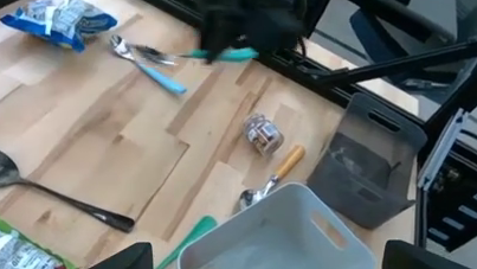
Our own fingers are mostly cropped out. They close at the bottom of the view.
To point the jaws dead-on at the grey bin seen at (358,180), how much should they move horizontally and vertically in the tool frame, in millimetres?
It's 152 millimetres right and 106 millimetres down in the gripper's frame.

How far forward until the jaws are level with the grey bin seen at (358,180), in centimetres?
Approx. 38.5 centimetres.

